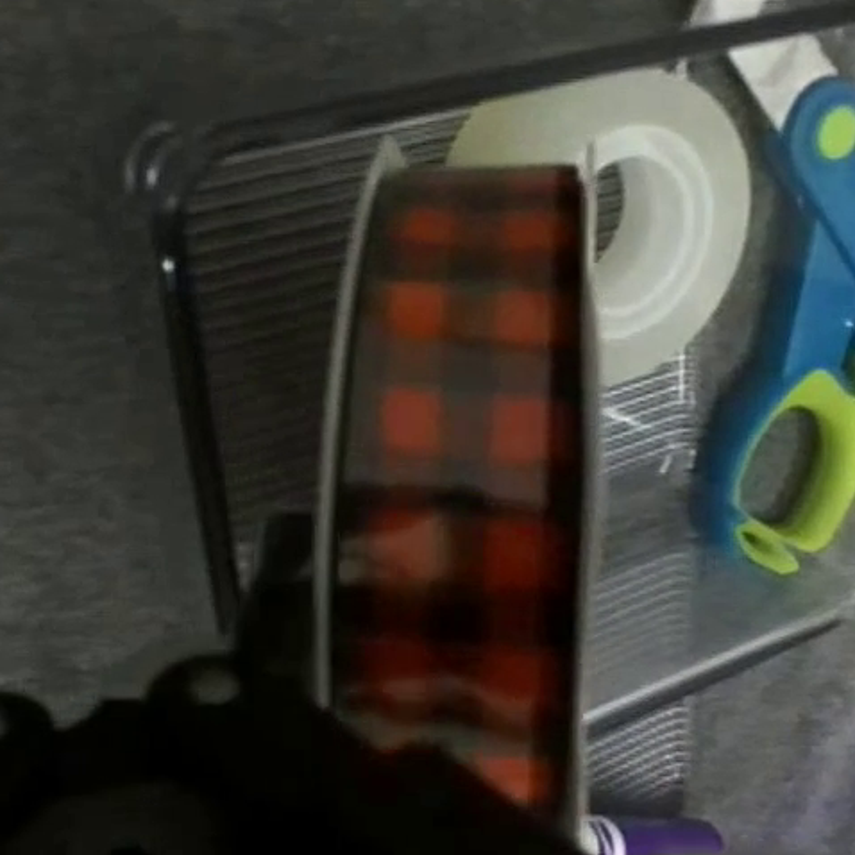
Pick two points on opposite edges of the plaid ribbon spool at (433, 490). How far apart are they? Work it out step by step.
Real size ≈ 2.8 cm
Endpoints: (333, 487), (587, 495)
Size in pixels = √((587 − 333)² + (495 − 487)²) = 254 px
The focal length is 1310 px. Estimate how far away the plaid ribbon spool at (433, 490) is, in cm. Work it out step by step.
Depth = focal length × real size / size in pixels = 1310 × 2.8 / 254 = 14.4 cm
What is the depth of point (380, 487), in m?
0.145
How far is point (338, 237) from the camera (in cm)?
21.6
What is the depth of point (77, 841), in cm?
11.0
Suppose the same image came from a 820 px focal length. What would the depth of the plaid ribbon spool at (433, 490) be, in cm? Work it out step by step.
Depth = focal length × real size / size in pixels = 820 × 2.8 / 254 = 9.0 cm
